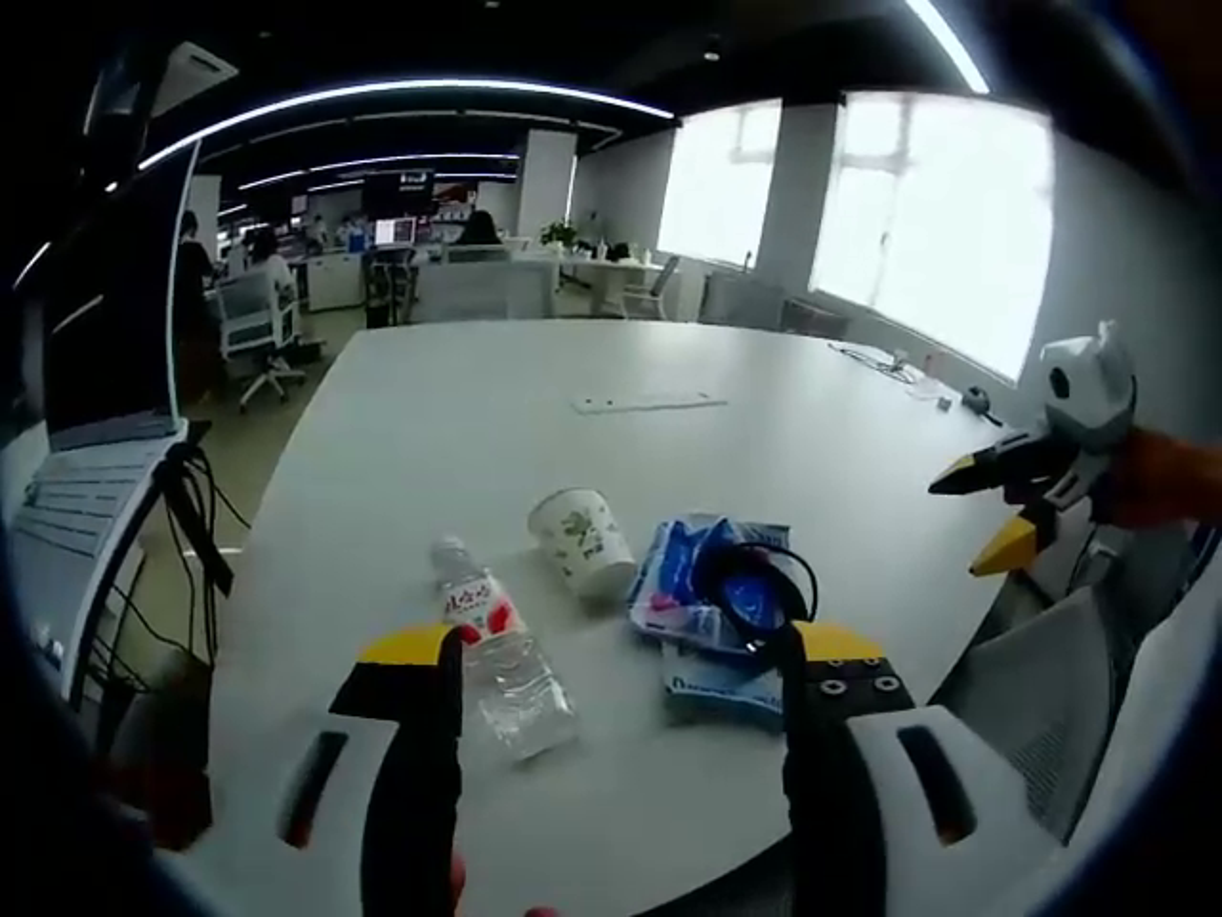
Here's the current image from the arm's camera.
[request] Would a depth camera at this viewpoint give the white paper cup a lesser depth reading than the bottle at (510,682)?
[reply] No.
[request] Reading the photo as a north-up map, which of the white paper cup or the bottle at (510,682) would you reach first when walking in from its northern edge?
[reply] The white paper cup.
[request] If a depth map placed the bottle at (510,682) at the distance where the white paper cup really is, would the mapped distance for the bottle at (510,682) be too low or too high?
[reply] Too high.
